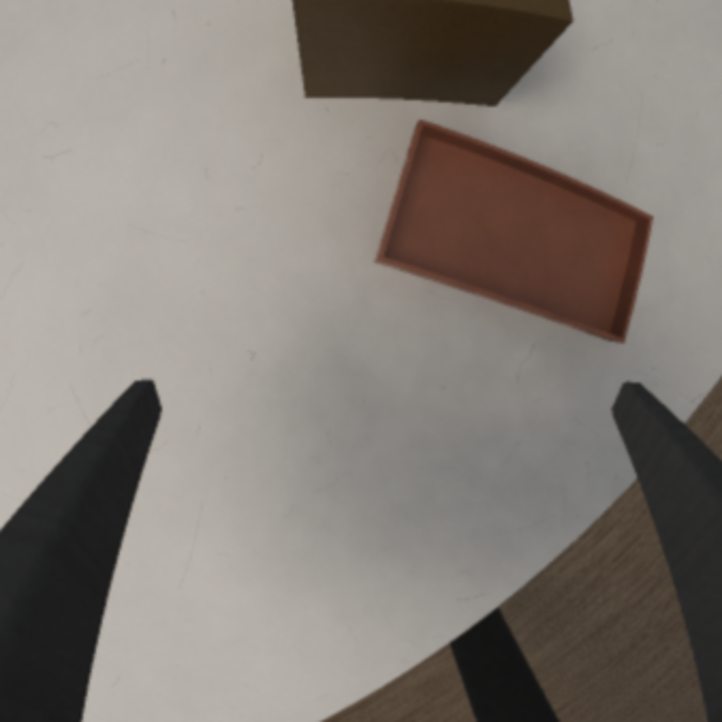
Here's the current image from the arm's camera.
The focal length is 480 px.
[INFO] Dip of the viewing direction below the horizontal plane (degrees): 81
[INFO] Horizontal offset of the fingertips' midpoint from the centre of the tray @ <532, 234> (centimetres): 7.2
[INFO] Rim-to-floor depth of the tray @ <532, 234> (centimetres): 1.0
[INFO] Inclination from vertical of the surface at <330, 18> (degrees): 0
